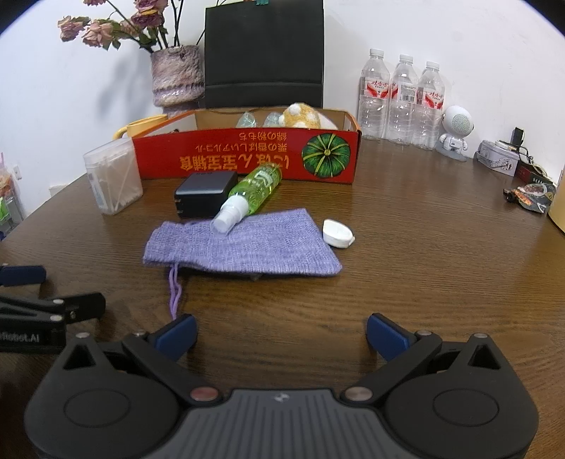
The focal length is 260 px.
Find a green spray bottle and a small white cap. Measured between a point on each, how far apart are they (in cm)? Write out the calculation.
Green spray bottle: pixel (254, 191), depth ≈ 24.3 cm
Small white cap: pixel (337, 234), depth ≈ 21.0 cm
Offset across the image ≈ 8.3 cm
Depth offset = 24.3 − 21.0 = 3.3 cm
Total distance = √(offset across the image² + depth offset²) = √(8.3² + 3.3²) = 8.9 cm
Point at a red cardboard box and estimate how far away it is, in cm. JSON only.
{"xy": [247, 155], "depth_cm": 31.2}
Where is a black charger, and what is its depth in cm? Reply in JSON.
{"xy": [203, 192], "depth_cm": 23.5}
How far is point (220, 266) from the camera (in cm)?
17.2
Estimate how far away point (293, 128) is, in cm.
28.0
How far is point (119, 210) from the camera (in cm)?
27.1
